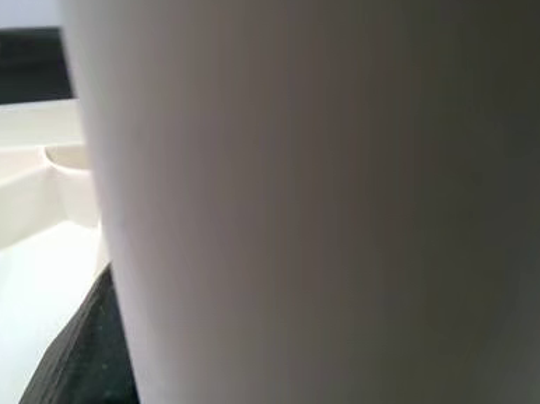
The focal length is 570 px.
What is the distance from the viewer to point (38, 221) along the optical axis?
0.259 metres

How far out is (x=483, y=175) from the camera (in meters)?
0.044

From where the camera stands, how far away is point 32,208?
262 millimetres

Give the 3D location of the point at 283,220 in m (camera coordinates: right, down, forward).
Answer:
(0.001, 0.001, 0.047)

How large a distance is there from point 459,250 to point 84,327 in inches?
1.69

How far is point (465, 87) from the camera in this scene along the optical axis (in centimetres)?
4.0

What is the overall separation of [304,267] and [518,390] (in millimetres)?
26

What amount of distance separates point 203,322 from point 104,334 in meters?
0.017

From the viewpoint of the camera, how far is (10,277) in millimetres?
234

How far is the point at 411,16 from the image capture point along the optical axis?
0.038 metres

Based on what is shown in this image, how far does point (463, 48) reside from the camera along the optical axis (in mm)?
39

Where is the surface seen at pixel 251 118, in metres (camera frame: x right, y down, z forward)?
(-0.001, -0.006, 0.043)

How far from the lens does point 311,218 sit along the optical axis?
4.6 centimetres

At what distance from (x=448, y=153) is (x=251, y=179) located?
0.015 m

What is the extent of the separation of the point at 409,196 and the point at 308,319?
0.049 feet

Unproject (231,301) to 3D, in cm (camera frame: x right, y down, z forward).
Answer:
(-0.4, 0.9, 5.2)

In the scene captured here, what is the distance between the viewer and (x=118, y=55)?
4.5 centimetres
